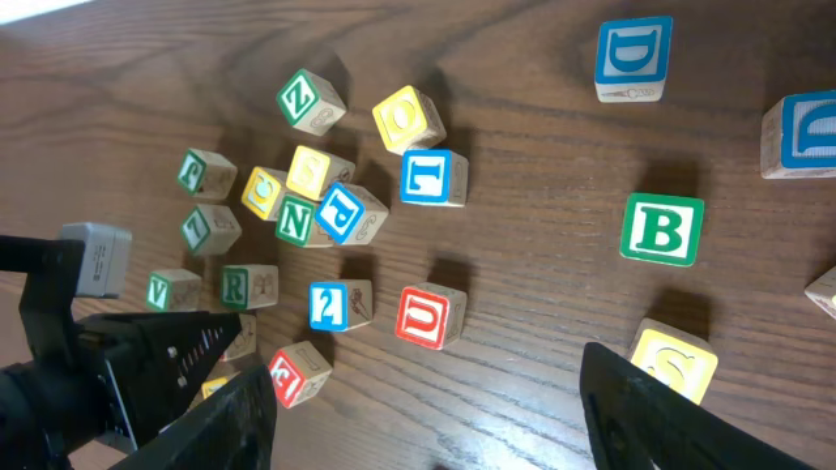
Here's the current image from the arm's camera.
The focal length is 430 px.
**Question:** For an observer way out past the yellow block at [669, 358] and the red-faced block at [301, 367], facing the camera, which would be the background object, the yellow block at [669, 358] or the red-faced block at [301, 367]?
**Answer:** the yellow block

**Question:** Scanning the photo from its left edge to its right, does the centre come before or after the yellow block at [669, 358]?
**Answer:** before

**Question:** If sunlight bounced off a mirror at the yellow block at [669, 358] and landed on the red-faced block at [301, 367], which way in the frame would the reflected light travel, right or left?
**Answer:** left

